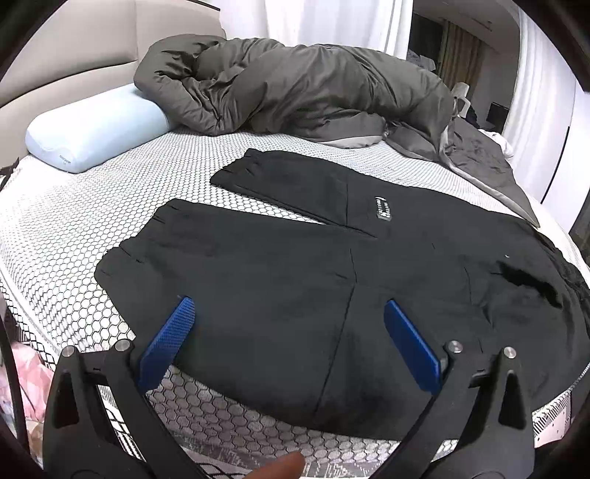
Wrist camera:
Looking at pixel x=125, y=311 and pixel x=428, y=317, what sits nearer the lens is pixel x=125, y=311.
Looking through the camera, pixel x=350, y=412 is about 0.109 m away.
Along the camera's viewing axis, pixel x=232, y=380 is 0.121 m out.
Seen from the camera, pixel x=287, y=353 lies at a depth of 0.137 m.
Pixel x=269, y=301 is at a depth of 0.171 m.
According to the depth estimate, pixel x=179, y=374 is 0.132 m from the camera.
